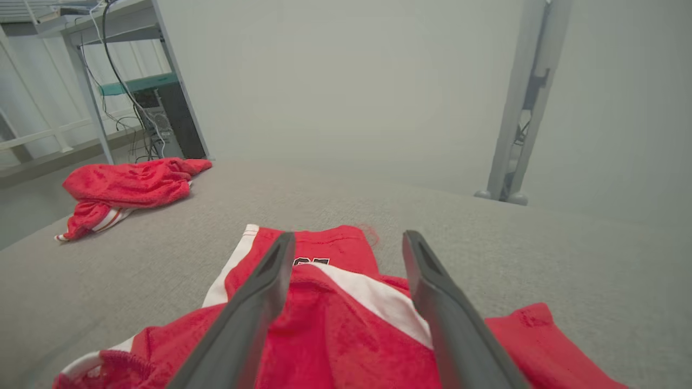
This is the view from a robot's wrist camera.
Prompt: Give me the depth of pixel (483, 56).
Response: The depth is 20 inches.

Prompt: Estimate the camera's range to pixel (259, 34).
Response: Looks like 26 inches.

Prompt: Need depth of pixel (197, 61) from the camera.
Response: I'd estimate 31 inches.

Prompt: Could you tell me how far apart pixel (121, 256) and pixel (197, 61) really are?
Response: That's roughly 28 inches.

